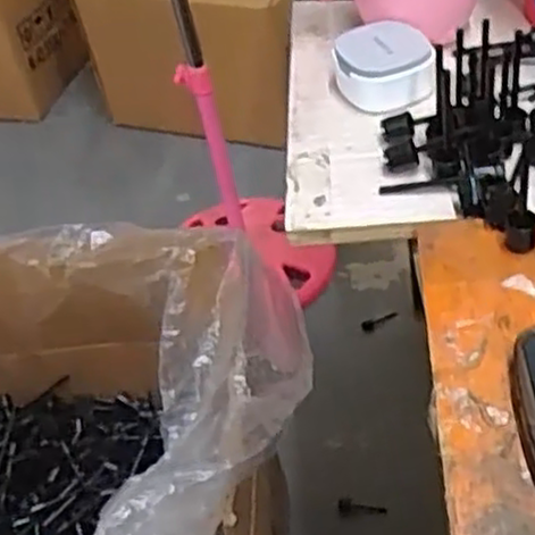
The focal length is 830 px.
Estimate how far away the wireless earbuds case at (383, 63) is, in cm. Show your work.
Edges: (333, 68), (434, 68)
Real size: about 5.9 cm
Size in pixels = 434 - 333 = 101 px
Distance from the camera = focal length * real size / size in pixels = 830 * 5.9 / 101 = 48.5 cm
